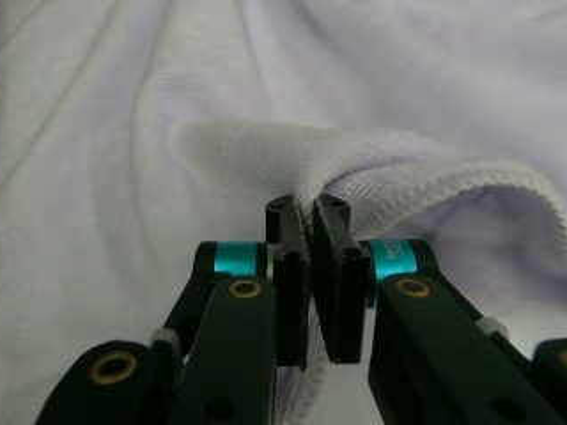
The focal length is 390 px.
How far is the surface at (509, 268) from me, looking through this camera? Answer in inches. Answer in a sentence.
Measured from the camera, the surface at (509, 268) is 7 in away.
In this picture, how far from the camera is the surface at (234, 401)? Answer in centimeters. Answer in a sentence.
The distance between the lens and the surface at (234, 401) is 5 cm.
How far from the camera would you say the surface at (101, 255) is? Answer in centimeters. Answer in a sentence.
The depth of the surface at (101, 255) is 18 cm.
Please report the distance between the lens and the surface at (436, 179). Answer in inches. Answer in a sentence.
Along the camera's viewing axis, the surface at (436, 179) is 5 in out.
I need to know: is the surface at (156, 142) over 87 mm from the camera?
Yes.
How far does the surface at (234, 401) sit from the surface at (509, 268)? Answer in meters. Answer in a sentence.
The Euclidean distance from the surface at (509, 268) to the surface at (234, 401) measures 0.16 m.
